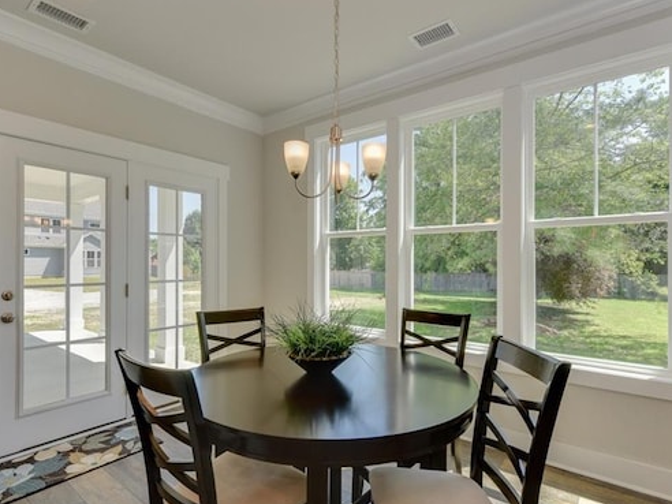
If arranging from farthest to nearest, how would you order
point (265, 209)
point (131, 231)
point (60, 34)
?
point (265, 209) > point (131, 231) > point (60, 34)

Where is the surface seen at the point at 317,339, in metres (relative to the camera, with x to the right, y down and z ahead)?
(-0.07, 0.35, 1.57)

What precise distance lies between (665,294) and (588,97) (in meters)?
1.27

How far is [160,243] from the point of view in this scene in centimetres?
338

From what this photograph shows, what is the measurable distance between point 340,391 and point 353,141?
266 centimetres

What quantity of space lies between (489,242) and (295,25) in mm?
1964

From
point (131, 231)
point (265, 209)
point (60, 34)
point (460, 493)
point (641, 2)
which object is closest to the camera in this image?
point (460, 493)

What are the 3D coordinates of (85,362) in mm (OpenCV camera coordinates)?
(-1827, 808, 2891)

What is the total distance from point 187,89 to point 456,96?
89.2 inches

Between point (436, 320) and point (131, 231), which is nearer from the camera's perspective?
point (436, 320)

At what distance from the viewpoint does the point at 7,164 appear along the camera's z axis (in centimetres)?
253

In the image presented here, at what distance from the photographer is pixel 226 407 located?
130 cm

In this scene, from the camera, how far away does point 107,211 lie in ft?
9.89

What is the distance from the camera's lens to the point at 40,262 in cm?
268

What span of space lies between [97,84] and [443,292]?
9.96ft

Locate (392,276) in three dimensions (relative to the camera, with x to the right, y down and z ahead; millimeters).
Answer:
(465, 201, 3216)

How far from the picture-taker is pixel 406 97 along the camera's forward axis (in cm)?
317

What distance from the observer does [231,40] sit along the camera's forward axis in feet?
8.97

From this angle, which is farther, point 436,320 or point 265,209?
point 265,209

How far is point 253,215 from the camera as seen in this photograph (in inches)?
164

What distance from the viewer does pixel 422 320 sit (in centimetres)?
235

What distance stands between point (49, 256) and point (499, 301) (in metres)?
3.11
